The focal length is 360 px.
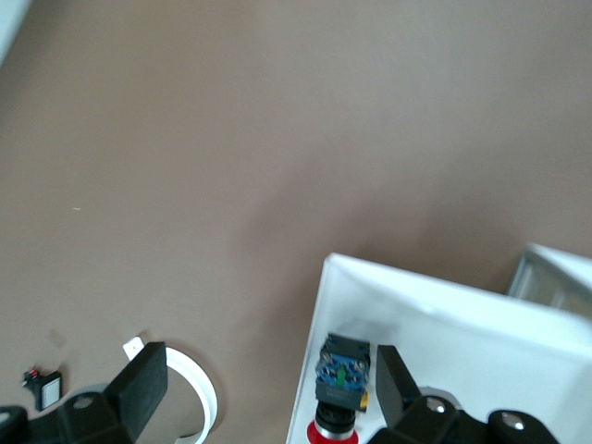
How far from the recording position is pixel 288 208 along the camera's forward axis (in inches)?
16.27

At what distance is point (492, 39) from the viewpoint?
1.084 ft

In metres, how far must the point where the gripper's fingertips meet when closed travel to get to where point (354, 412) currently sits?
0.105

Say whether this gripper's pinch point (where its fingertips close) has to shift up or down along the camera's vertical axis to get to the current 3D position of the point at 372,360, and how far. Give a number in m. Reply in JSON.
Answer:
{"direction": "down", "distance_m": 0.034}

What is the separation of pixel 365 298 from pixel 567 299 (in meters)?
0.151

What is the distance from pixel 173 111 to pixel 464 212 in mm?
346

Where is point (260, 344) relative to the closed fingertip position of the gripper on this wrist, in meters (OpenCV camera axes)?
(-0.038, 0.096, 0.295)

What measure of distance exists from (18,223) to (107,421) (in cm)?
55.2

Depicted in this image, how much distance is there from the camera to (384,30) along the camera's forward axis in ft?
1.152

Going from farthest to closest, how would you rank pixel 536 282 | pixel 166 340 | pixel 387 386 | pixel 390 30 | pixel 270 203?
pixel 166 340 → pixel 270 203 → pixel 390 30 → pixel 536 282 → pixel 387 386

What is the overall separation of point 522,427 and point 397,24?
1.173ft

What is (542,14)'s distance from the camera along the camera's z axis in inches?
12.50

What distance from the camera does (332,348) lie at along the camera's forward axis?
0.771ft

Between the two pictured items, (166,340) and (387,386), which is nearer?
(387,386)

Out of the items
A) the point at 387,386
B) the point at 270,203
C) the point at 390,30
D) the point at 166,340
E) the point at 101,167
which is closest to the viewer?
the point at 387,386

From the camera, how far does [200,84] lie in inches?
16.06

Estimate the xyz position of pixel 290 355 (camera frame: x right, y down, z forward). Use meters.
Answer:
(-0.009, 0.167, 0.452)

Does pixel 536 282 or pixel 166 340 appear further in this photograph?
pixel 166 340

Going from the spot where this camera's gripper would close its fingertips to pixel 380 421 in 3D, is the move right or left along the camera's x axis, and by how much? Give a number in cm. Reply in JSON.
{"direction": "right", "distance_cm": 6.9}

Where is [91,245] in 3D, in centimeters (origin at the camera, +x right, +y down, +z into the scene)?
(-28.8, 3.1, 49.4)

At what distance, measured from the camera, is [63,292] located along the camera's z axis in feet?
1.720

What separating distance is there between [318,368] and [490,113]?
0.288 meters

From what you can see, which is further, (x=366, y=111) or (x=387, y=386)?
(x=366, y=111)

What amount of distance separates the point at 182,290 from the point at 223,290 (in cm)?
5.9

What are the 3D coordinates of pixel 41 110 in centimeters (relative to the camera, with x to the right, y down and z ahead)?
(-33.9, -14.9, 46.7)

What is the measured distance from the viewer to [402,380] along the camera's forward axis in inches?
4.68

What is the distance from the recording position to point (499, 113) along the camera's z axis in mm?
342
